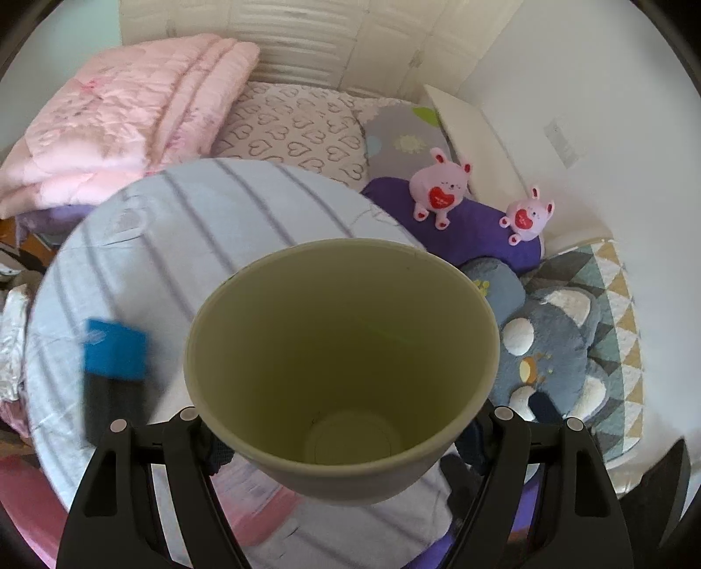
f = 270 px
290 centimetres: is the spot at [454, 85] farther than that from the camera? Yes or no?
no
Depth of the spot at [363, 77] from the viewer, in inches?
53.9 inches
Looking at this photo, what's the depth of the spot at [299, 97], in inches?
40.8 inches
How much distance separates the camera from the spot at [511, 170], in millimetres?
1026 millimetres
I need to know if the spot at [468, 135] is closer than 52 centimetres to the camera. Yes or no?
no
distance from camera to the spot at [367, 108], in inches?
41.9 inches
